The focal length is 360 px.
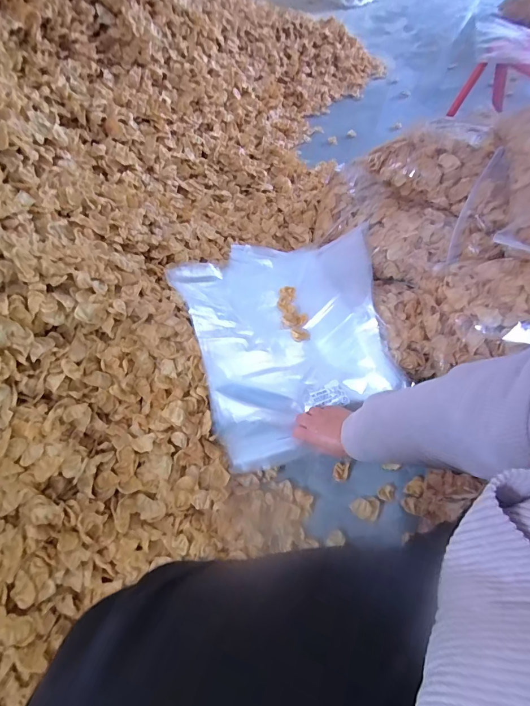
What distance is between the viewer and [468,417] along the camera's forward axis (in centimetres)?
29.1

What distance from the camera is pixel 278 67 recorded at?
1.337 metres

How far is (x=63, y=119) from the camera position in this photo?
0.783 m

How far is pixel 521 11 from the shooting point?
1.783 meters

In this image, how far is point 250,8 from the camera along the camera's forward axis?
134.8 cm

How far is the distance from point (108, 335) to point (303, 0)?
2.544 m

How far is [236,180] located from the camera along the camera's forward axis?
1.037 meters

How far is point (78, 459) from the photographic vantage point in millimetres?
536

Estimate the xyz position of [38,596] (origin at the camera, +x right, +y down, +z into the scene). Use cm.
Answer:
(-30.9, 33.3, 49.1)

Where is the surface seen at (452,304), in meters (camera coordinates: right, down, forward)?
(0.305, -0.079, 0.584)

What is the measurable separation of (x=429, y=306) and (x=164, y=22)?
3.560 ft

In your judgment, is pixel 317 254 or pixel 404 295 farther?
pixel 317 254

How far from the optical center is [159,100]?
95.9cm

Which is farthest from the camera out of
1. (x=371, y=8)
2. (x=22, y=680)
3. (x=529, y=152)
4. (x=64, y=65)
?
(x=371, y=8)

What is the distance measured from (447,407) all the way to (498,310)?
1.005 feet

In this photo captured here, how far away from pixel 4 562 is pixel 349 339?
2.092ft

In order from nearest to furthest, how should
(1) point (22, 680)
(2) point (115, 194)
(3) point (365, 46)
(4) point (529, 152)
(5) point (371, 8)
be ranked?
(1) point (22, 680)
(4) point (529, 152)
(2) point (115, 194)
(3) point (365, 46)
(5) point (371, 8)

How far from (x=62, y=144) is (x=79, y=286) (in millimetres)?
333

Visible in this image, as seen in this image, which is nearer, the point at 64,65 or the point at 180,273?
the point at 180,273

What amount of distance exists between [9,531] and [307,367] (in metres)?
0.528

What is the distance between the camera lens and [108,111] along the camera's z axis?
84.2 centimetres

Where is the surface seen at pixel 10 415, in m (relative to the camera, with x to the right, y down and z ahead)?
(-0.360, 0.088, 0.508)

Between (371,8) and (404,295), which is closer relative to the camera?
(404,295)
